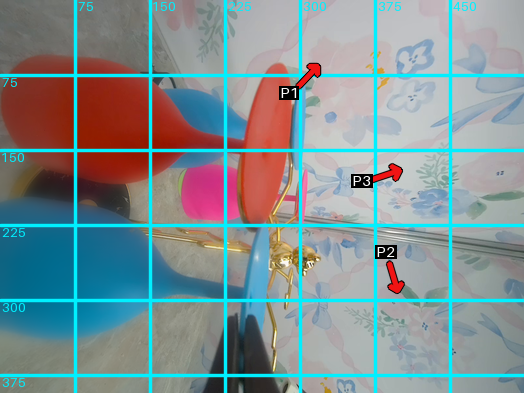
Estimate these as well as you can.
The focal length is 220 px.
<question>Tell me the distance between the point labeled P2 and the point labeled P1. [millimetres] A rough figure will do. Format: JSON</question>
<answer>{"estimate_mm": 716}</answer>
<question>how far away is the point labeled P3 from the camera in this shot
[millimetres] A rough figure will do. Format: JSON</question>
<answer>{"estimate_mm": 641}</answer>
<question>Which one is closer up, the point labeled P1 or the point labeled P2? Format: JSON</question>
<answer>{"estimate": "point labeled P1"}</answer>
